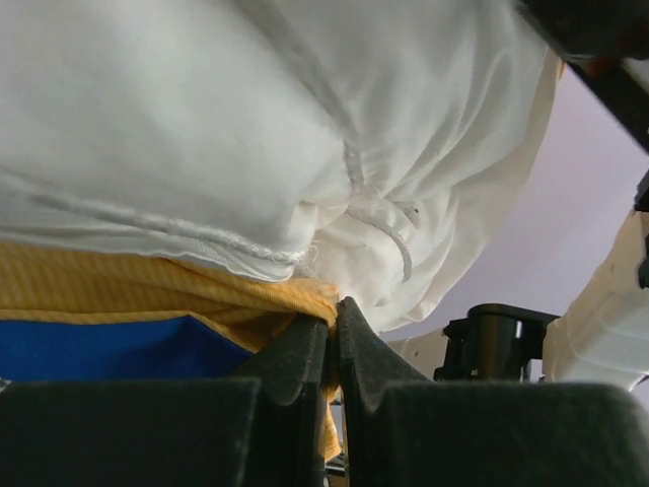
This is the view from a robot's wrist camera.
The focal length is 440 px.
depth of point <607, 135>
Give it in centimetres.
That's 70.2 cm.

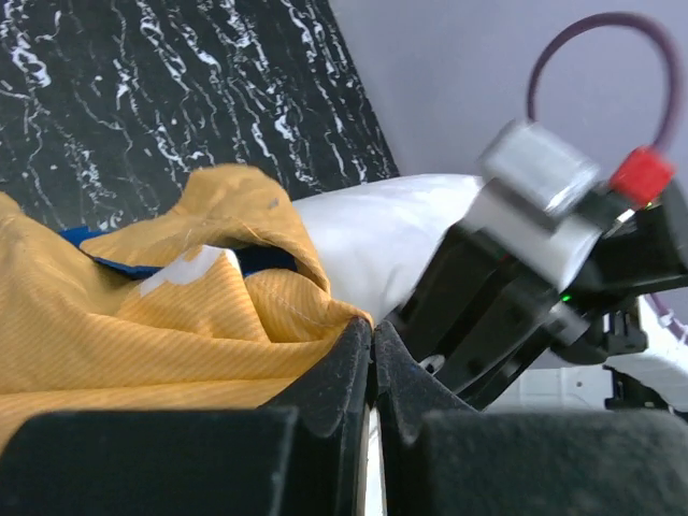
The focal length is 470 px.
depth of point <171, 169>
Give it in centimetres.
That's 58.5 cm.

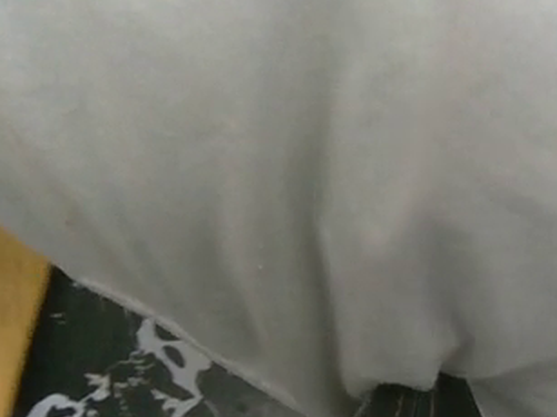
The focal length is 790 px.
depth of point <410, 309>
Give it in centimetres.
That's 13.8 cm.

